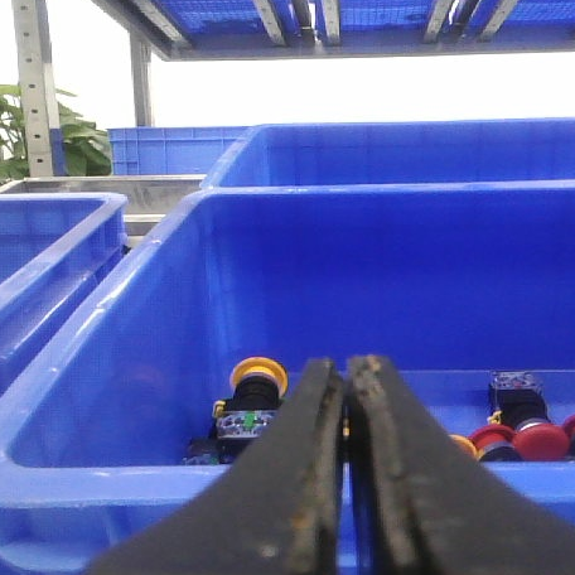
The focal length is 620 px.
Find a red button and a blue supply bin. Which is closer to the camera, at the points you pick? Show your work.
Red button: pixel (540, 439), depth ≈ 40.1 cm
Blue supply bin: pixel (105, 399), depth ≈ 27.8 cm
Depths: 27.8 < 40.1
Answer: blue supply bin
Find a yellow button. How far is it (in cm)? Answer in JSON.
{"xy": [256, 376], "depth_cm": 40.7}
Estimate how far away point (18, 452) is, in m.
0.204
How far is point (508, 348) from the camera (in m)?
0.509
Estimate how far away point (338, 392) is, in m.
0.108
